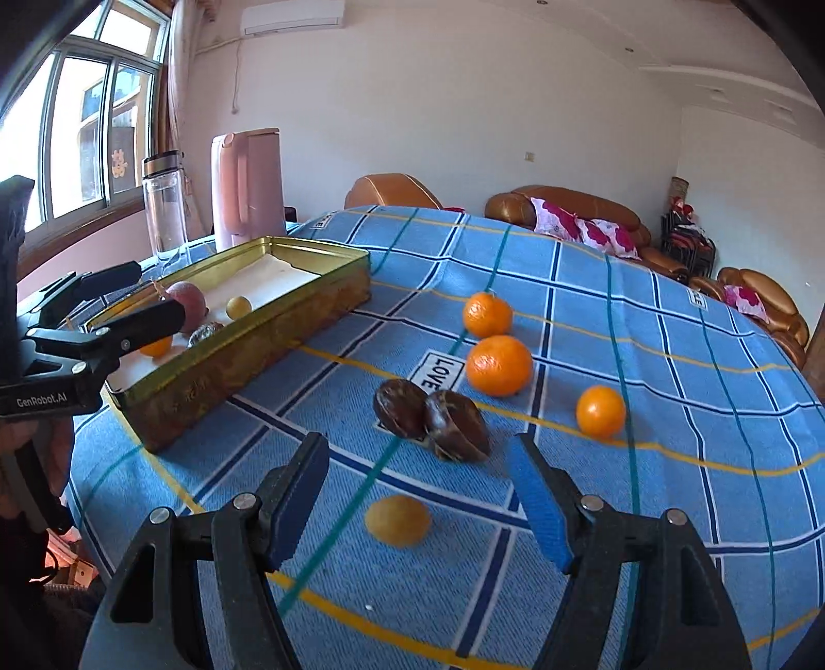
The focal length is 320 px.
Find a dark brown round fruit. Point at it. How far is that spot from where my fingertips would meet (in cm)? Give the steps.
Where the fingertips would meet: pixel (418, 441), depth ≈ 12.9 cm
Dark brown round fruit: pixel (396, 401), depth ≈ 17.4 cm
Forward = object depth − fingertip depth = 17.4 − 12.9 = 4.5 cm
Right of the fingertips ≈ -1.2 cm
Down from the fingertips ≈ -1.1 cm
Straight-line distance = √(forward² + right² + down²) = √(4.5² + (-1.2)² + (-1.1)²) = 4.8 cm
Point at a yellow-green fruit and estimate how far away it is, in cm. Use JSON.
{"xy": [396, 522], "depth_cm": 12.5}
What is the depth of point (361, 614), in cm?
9.9
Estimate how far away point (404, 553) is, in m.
0.13
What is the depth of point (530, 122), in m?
2.16
